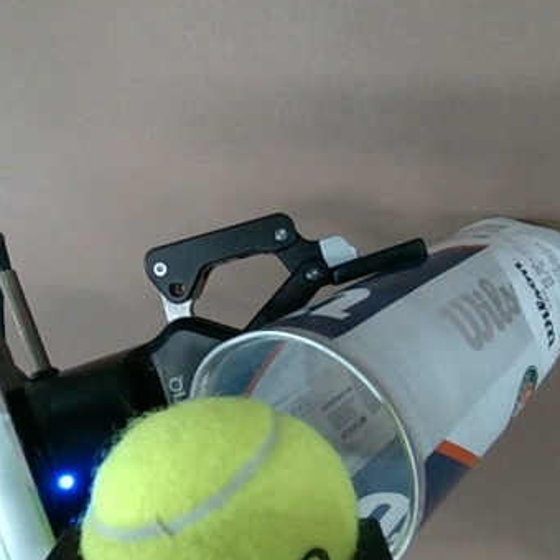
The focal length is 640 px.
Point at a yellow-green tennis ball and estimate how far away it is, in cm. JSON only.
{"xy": [219, 524], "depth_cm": 11.4}
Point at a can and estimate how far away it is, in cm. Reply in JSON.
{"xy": [414, 364], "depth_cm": 17.0}
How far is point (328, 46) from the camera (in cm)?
35.6
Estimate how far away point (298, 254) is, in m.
0.245
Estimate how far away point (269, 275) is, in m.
0.430
